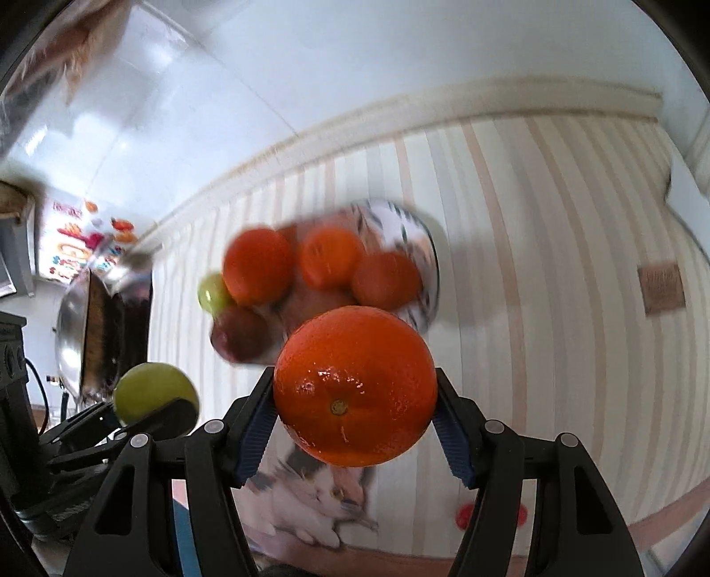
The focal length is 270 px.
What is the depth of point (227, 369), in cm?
33.5
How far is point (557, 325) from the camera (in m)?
0.186
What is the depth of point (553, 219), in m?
0.200
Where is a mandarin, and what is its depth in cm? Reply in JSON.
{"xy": [331, 253], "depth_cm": 23.0}
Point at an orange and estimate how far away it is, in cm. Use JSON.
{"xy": [353, 377], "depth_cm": 8.4}
